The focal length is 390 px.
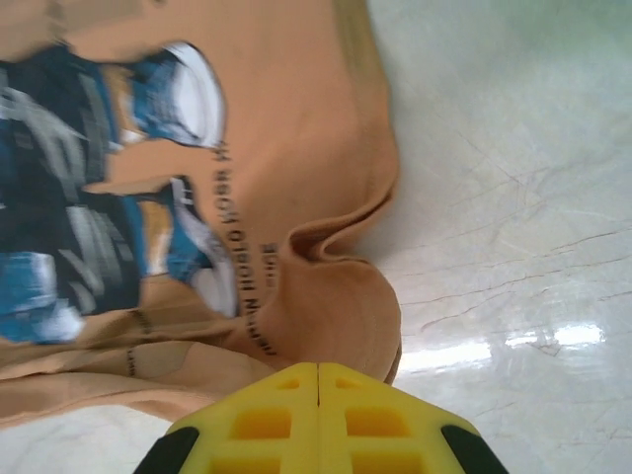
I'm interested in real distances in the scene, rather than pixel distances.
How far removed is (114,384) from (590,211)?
9.90 inches

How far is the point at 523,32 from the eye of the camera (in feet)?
0.46

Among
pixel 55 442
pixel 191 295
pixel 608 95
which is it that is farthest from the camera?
pixel 55 442

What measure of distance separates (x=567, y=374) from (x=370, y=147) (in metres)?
0.13

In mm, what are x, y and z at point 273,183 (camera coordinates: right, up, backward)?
(-18, 26, -181)

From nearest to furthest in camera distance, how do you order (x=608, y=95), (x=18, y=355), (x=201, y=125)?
(x=608, y=95) → (x=201, y=125) → (x=18, y=355)

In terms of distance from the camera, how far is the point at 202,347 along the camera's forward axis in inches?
8.20

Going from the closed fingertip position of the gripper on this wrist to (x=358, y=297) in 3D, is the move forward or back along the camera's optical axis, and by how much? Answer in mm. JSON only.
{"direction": "forward", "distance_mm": 71}

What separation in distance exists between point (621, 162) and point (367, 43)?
0.349 feet

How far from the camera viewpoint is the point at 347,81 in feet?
0.53

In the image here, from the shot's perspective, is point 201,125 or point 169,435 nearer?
point 169,435

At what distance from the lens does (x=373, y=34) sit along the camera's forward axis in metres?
0.16

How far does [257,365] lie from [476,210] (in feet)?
0.43

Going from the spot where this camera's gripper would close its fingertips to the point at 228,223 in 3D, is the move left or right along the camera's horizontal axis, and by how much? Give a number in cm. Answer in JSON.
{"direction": "left", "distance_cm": 4.2}

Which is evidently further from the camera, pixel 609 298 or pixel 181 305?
pixel 181 305

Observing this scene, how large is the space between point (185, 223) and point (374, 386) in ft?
0.49

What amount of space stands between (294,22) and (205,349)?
165 mm

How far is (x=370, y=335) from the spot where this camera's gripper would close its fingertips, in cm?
6.9

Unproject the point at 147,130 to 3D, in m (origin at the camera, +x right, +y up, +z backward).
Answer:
(-0.082, 0.054, -0.194)

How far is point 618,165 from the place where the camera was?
5.65 inches

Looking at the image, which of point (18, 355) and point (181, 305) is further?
point (18, 355)

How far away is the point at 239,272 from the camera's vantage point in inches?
7.87

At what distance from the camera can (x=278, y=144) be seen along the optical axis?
174 millimetres

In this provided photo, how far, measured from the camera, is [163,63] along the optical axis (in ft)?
0.60

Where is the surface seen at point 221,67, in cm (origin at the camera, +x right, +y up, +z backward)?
(-4.1, 7.7, -17.5)

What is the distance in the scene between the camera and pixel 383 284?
0.530ft

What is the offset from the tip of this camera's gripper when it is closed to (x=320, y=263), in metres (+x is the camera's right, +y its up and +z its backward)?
(0.003, 0.024, -0.081)
